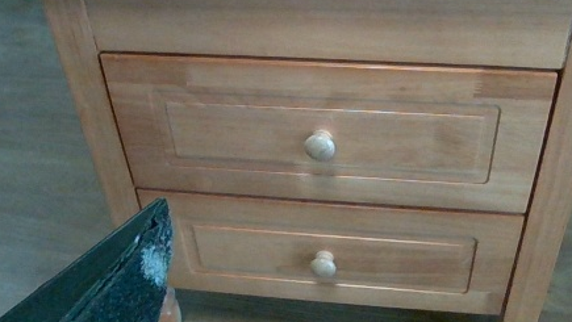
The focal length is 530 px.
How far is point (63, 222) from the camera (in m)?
0.820
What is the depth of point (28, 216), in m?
0.834
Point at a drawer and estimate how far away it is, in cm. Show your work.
Pixel: (416, 134)
Edges: (117, 124), (540, 142)
Size in pixels = √((540 - 117)² + (142 - 124)²) = 423 px
Actual size ≈ 36.8 cm
Depth = focal length × actual size / size in pixels = 530 × 36.8 / 423 = 46.1 cm
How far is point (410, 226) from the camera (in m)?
0.498
